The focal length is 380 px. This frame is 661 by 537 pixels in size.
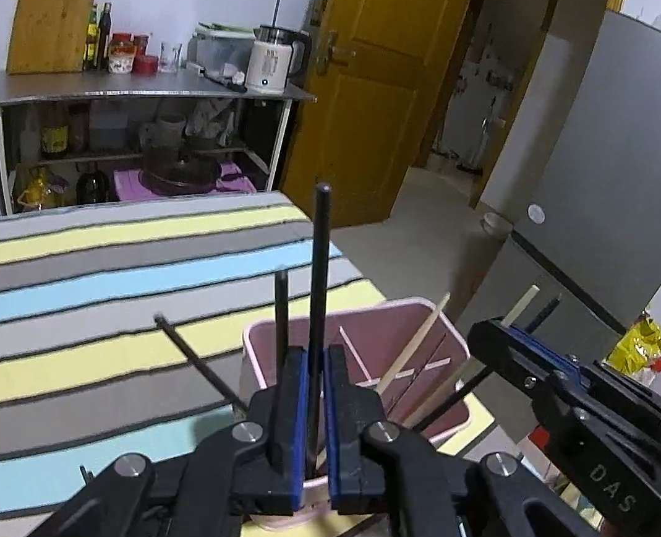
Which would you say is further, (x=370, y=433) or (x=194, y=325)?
(x=194, y=325)

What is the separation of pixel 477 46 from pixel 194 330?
3.588 metres

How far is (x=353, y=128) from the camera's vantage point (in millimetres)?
1618

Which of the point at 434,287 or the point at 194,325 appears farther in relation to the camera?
the point at 434,287

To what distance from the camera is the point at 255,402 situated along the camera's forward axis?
0.296 ft

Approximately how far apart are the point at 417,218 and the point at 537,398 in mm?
2373

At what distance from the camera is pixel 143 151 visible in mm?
1284

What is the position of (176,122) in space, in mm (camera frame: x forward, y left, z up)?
(1356, 612, 581)

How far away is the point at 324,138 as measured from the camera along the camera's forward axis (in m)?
1.557

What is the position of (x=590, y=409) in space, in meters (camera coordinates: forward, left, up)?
(0.104, -0.091, -0.050)

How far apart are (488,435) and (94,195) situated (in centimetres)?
151.5

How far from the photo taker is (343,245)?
1868 millimetres

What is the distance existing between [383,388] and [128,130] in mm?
1441

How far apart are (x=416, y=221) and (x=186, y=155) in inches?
60.12

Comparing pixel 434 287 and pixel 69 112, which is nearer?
pixel 69 112

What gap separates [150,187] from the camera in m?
1.231

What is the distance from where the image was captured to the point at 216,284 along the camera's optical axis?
433 millimetres

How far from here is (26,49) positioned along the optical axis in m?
0.844

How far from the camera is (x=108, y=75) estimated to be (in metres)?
1.013

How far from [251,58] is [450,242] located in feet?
5.291

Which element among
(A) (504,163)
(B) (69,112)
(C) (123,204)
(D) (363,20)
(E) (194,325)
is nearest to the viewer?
(E) (194,325)

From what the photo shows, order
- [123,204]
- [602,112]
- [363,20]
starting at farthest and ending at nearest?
[363,20] > [602,112] > [123,204]

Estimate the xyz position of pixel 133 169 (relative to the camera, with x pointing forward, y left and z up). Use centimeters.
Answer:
(129.9, 75.9, 38.2)
